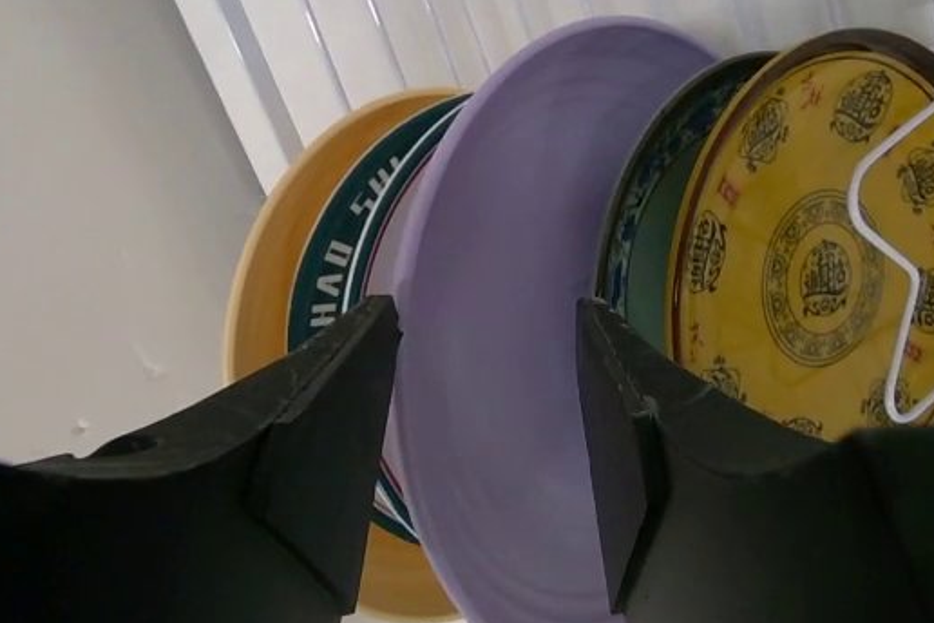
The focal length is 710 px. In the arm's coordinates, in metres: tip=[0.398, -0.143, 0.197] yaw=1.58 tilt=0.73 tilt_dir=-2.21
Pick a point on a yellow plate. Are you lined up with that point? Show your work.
Yellow plate: pixel (784, 305)
Spot straight below the gripper: (613, 213)
Error right in the image ~ 0.042 m
Error up in the image ~ -0.032 m
Image right, in the arm's axes = (cos(yaw), sin(yaw)) = (cos(1.58), sin(1.58)) = (-0.009, 1.000)
Image up, in the arm's axes = (-sin(yaw), cos(yaw)) = (-1.000, -0.009)
Move = error right * image right + error up * image up = 0.042 * (-0.009, 1.000) + (-0.032) * (-1.000, -0.009) = (0.032, 0.042) m
Target = tip + move = (0.398, -0.143) + (0.032, 0.042) = (0.430, -0.101) m
Distance to move = sqrt(0.032**2 + 0.042**2) = 0.053 m
Lined up (within 0.02 m)? 0.053 >= 0.02, so no
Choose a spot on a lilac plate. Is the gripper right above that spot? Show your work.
Lilac plate: pixel (507, 220)
Spot straight below the gripper: (613, 213)
Error right in the image ~ -0.018 m
Error up in the image ~ 0.003 m
Image right, in the arm's axes = (cos(yaw), sin(yaw)) = (cos(1.58), sin(1.58)) = (-0.009, 1.000)
Image up, in the arm's axes = (-sin(yaw), cos(yaw)) = (-1.000, -0.009)
Move = error right * image right + error up * image up = -0.018 * (-0.009, 1.000) + 0.003 * (-1.000, -0.009) = (-0.003, -0.018) m
Target = tip + move = (0.398, -0.143) + (-0.003, -0.018) = (0.395, -0.161) m
Distance to move = sqrt((-0.003)**2 + (-0.018)**2) = 0.018 m
Lined up (within 0.02 m)? 0.018 < 0.02, so yes
